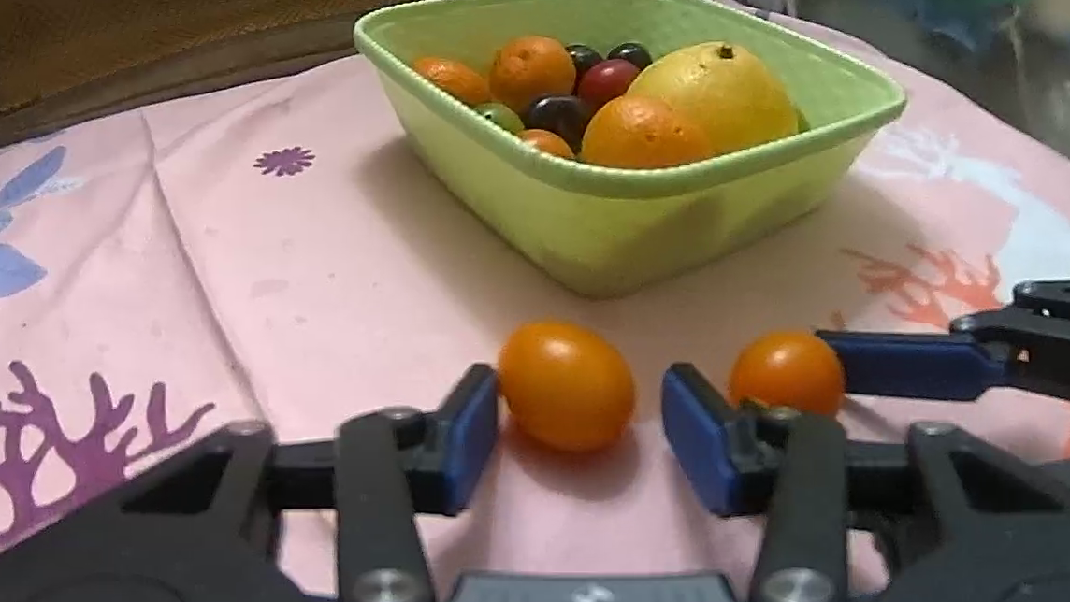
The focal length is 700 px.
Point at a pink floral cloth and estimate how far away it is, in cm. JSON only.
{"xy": [41, 317], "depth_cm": 16.8}
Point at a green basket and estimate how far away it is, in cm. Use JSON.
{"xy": [602, 232], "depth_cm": 18.6}
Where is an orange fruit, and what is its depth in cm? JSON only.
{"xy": [566, 384], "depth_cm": 14.8}
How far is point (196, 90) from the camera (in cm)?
32.3
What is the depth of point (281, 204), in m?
0.236
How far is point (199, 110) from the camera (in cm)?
29.6
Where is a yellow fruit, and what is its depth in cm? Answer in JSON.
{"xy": [716, 84], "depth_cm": 22.4}
